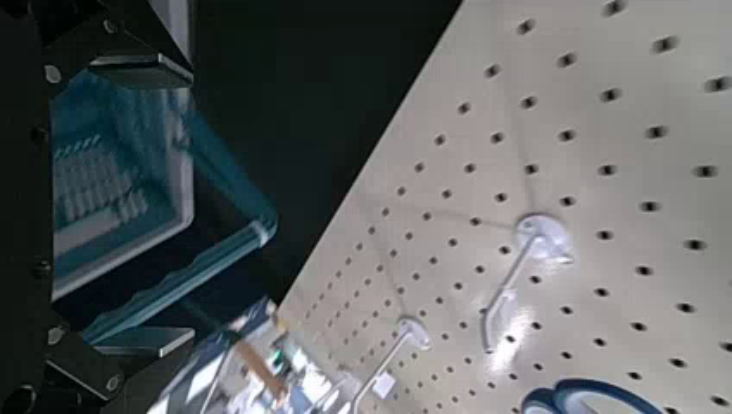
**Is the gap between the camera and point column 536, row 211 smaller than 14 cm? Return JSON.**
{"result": false}

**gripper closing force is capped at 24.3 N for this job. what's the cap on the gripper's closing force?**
the closing force is capped at 24.3 N.

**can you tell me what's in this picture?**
a tilted view of a pale pegboard with white hooks, a teal basket with a handle on the left, part of a blue loop at the bottom, and dark gripper parts along the left edge.

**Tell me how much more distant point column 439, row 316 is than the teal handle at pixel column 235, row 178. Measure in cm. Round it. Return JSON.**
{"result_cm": 7}

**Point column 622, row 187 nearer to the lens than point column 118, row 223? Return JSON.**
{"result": true}

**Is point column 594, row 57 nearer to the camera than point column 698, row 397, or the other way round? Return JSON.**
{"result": "point column 594, row 57"}

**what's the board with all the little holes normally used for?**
it's normally used for hanging tools and other items on hooks so they're easy to reach.

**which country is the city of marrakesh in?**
morocco

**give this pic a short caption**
gripper view beside a pegboard

